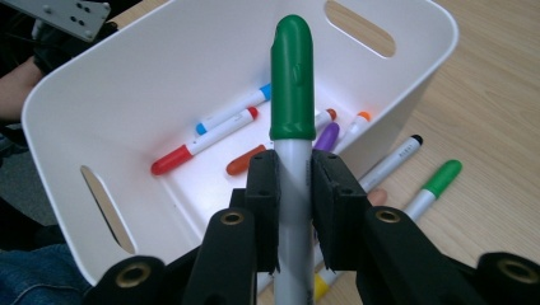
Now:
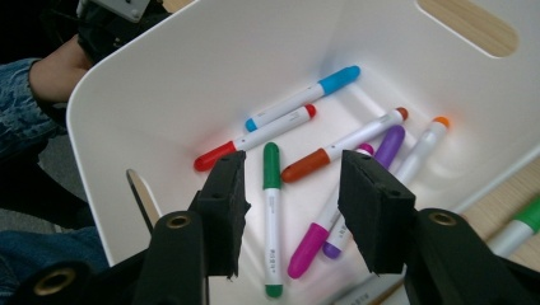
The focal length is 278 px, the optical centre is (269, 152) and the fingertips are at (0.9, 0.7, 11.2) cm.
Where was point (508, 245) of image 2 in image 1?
[418, 210]
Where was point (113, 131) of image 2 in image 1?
[69, 135]
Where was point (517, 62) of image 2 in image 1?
[400, 60]
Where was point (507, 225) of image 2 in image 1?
[417, 194]
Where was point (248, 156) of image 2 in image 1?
[201, 157]
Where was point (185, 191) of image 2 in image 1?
[144, 195]
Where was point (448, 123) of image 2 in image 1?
[369, 117]
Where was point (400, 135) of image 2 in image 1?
[335, 131]
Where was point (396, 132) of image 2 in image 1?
[331, 129]
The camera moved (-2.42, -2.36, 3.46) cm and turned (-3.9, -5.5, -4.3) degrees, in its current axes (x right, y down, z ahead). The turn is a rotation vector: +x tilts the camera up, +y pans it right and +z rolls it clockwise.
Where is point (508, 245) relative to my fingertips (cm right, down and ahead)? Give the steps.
Same point in image 1: (418, 210)
Lens distortion: small
Corrected for the turn = (418, 210) rotated by (3.9, 5.5, 4.3) degrees = (448, 206)
Shift in x = 448 - 508 = -60 px
Pixels from centre = 448 - 269 = 179 px
Depth = (focal length · move right - pixels from centre · move ahead) / shift = (278 · (-2.42) - 179 · 3.46) / (-60) = (-672.76 - 619.34) / (-60) = -1292.1 / (-60) = 21.5 cm
Right of the camera ≈ 18.7 cm
Down from the camera ≈ 7.3 cm
Offset = (right, down, depth) - fingertips = (18.7, 7.3, 21.5) - (0.9, 0.7, 11.2) = (17.8, 6.6, 10.3) cm
Is that point where the fingertips would close? no
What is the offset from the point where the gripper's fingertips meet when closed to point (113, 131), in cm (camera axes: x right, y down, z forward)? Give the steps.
Same point in image 1: (69, 135)
Lens distortion: small
Corrected for the turn = (69, 135) rotated by (3.9, 5.5, 4.3) degrees = (108, 104)
Shift in y = 104 - 131 = -27 px
Pixels from centre = 104 - 152 = -48 px
Depth = (focal length · move down - pixels from centre · move ahead) / shift = (278 · (-2.36) - (-48) · 3.46) / (-27) = (-656.08 - (-166.08)) / (-27) = -490 / (-27) = 18.1 cm
Right of the camera = (x - centre x) · depth / focal length = (113 - 269) · 18.1 / 278 = -10.2 cm
Down from the camera = (y - centre y) · depth / focal length = (131 - 152) · 18.1 / 278 = -1.4 cm
Offset = (right, down, depth) - fingertips = (-10.2, -1.4, 18.1) - (0.9, 0.7, 11.2) = (-11.1, -2.1, 6.9) cm
Is that point where the fingertips would close? no
